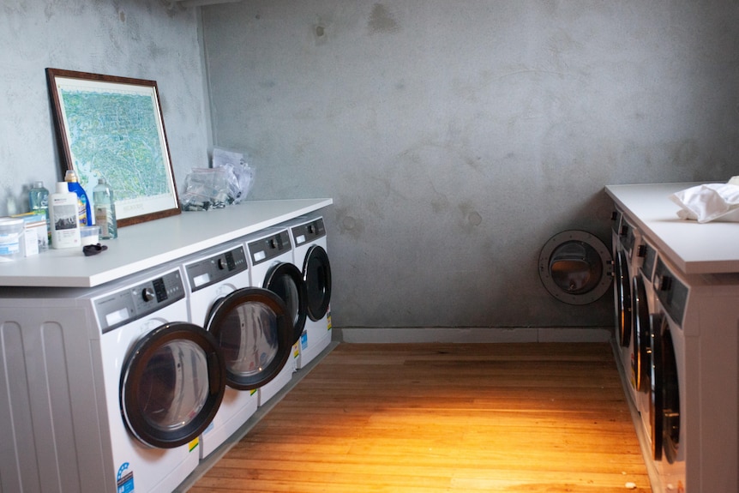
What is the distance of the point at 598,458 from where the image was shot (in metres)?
2.78

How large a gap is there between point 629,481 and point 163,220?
8.00 feet

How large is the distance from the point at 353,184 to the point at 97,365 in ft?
8.09

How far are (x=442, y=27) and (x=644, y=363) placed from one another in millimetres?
2413

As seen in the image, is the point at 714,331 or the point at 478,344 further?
the point at 478,344

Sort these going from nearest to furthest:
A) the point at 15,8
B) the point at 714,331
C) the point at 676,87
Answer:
the point at 714,331 < the point at 15,8 < the point at 676,87

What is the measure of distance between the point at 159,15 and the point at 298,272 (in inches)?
65.5

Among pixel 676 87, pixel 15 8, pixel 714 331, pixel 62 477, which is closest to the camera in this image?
pixel 714 331

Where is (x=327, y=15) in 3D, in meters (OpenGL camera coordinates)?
(-0.25, 1.37, -4.29)

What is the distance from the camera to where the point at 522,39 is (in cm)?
406

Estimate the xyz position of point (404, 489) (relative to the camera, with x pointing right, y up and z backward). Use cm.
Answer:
(13, -88, -263)

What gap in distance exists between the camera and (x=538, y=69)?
406 cm

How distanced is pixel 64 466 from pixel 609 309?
308cm

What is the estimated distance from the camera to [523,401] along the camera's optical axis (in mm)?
3424

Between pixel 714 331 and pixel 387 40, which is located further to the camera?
pixel 387 40

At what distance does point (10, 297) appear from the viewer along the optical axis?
2236mm

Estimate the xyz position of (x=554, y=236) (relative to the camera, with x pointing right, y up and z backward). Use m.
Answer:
(1.07, 0.06, -4.20)

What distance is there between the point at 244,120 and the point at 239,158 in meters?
0.24

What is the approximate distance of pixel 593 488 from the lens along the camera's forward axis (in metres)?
2.55

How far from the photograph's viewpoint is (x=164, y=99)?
13.4ft

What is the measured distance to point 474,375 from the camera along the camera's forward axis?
3.82 meters

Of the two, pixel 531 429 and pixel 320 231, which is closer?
pixel 531 429

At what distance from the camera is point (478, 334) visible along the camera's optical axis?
14.4 ft
